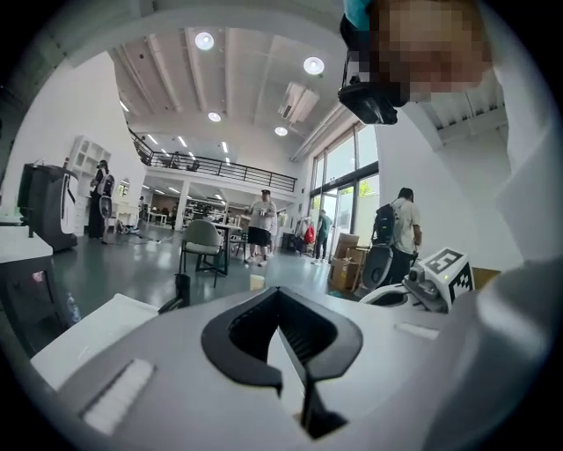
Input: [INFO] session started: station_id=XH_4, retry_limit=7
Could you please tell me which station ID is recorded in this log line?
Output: XH_4
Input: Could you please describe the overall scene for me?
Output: This is a wide, fisheye view of a bright indoor space with white walls, a high ceiling and a railed upper level. Several people are standing around the room, with a chair, tables and cardboard boxes nearby. A black gripper is in the foreground, and tall windows let in daylight on the right.
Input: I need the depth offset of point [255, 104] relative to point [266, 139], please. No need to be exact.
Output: -1.6 m.
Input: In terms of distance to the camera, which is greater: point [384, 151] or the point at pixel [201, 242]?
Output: Point [384, 151].
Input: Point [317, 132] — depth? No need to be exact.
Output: 4.6 m.
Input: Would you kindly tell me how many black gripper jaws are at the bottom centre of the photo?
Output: There are two black gripper jaws.
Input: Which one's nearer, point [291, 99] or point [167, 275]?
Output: Point [167, 275].
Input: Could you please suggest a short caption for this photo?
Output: Gripper view of a bright, open workspace
